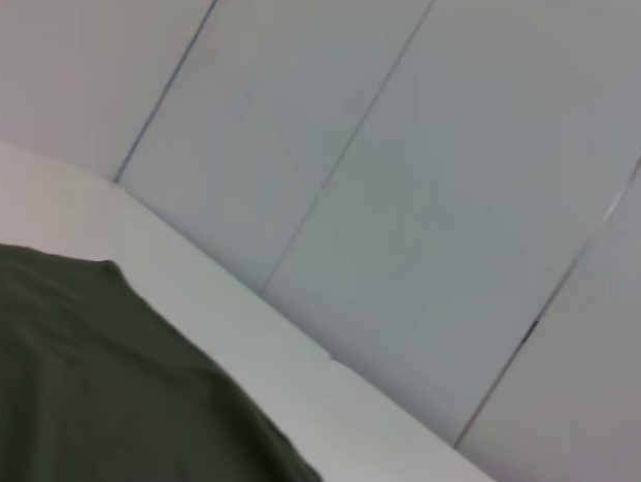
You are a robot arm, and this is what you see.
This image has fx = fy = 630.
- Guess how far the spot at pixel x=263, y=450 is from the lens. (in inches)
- 19.1 inches
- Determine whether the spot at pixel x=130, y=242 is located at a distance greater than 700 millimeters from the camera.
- yep
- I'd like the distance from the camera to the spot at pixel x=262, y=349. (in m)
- 0.764 meters
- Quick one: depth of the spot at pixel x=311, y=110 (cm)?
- 106.4 centimeters
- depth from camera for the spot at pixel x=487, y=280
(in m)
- 0.884 meters
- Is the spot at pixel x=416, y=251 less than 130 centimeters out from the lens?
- yep
